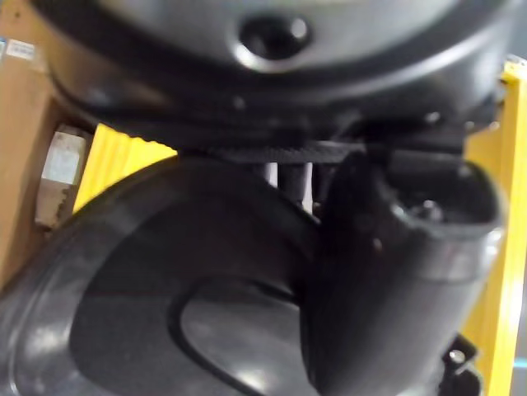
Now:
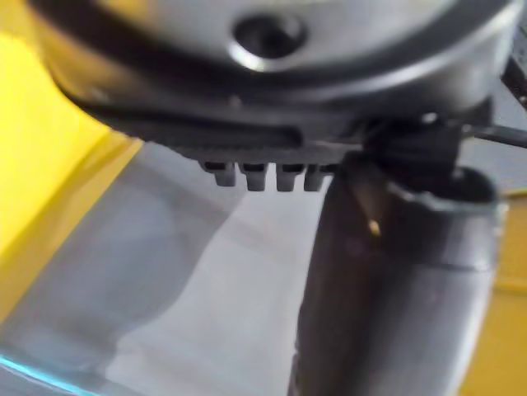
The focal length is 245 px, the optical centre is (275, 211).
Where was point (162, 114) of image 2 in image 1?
on the gripper
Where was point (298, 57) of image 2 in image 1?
moved
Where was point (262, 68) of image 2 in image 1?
moved
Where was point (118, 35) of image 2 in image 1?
on the gripper
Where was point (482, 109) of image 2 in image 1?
on the gripper
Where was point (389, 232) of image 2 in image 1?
on the gripper
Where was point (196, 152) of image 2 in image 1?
on the gripper
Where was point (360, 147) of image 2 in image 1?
on the gripper
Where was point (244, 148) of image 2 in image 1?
on the gripper
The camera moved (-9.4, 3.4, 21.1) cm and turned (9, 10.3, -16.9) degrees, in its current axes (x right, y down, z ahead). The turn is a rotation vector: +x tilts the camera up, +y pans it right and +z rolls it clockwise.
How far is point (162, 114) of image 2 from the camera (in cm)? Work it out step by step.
Same point in image 1: it moves with the camera, so can't triangulate
Depth ≈ 5.3 cm
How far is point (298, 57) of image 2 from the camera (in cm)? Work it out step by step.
Same point in image 1: it moved, so can't triangulate
Depth ≈ 4.7 cm
